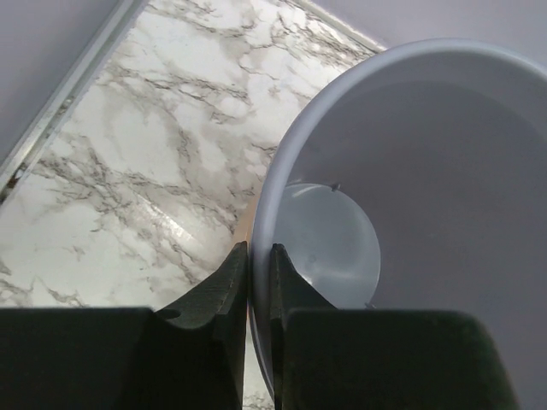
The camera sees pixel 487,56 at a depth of 17 cm.
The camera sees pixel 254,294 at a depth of 12 cm.
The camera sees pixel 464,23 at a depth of 41 cm.
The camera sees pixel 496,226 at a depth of 23 cm.
